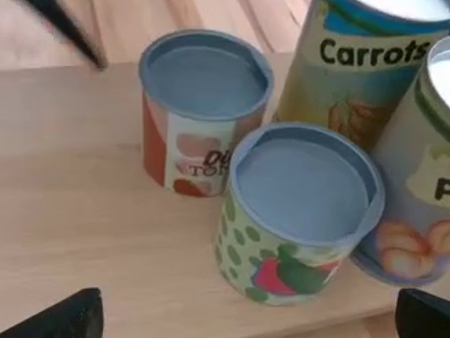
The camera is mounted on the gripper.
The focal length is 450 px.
- Quick check: width of the red-and-white can @ <206, 109>? Report lengths in millimetres. Return JSON.
- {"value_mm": 57}
- The green dotted can @ <301, 212> — how long is it? Report lengths in millimetres. Return JSON.
- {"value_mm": 80}
- How wide does the green dotted can @ <301, 212> measure? Report lengths in millimetres. Return JSON.
- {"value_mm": 56}
- Depth comparison between the green dotted can @ <301, 212> and the red-and-white can @ <206, 109>: which is farther? Return JSON.
- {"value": "red-and-white can"}
- The red-and-white can @ <206, 109>, length end to end? Report lengths in millimetres. Return JSON.
- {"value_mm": 84}
